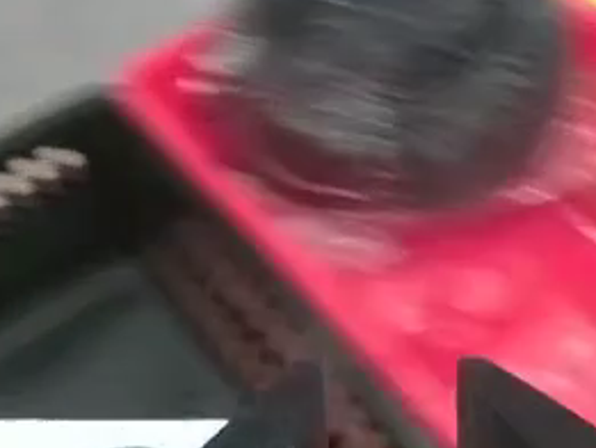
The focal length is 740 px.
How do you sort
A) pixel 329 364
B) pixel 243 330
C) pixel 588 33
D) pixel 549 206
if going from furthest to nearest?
pixel 549 206
pixel 588 33
pixel 243 330
pixel 329 364

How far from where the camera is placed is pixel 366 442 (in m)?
0.14

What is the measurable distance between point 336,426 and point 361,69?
8.8cm

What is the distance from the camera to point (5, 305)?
20.0 cm

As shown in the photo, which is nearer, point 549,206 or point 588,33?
point 588,33

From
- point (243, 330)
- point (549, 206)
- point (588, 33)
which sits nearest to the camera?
point (243, 330)

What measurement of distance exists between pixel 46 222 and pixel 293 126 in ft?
0.23

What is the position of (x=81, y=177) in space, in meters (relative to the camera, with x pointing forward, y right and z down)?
(0.193, -0.055, -0.012)

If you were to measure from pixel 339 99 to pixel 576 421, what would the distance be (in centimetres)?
12.4

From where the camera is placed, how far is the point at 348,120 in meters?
0.19

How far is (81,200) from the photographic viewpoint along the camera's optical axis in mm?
197

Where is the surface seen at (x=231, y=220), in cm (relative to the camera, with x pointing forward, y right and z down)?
(16.0, -1.4, -0.1)

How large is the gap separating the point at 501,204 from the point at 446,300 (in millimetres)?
38

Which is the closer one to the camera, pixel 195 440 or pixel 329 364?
pixel 329 364

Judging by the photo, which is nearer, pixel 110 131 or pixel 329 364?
pixel 329 364

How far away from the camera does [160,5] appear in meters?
1.57

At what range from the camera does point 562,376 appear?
194mm

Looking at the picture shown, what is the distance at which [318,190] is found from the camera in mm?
205

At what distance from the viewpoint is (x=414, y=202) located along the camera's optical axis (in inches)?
8.13

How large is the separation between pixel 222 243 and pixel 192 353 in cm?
4.6

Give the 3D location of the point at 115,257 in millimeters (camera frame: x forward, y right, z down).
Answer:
(212, -51, 10)

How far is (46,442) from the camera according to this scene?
6.84 inches

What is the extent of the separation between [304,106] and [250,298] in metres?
0.06
